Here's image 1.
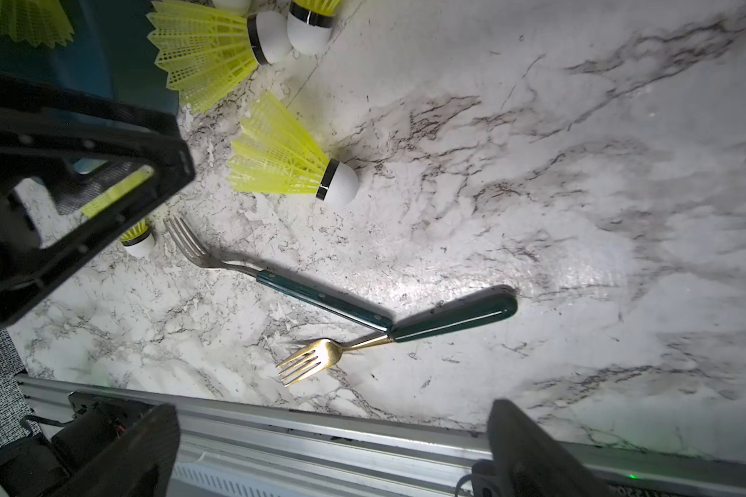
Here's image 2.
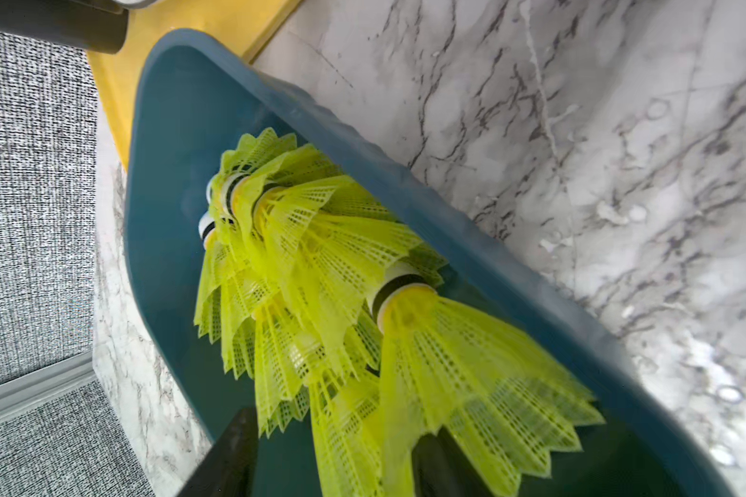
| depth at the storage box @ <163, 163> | 18.6 cm |
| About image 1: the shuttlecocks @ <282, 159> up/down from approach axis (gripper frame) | Up by 4.4 cm |
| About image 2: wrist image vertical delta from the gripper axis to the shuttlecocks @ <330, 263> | Up by 2.9 cm |
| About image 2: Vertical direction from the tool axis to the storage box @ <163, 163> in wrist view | Up |
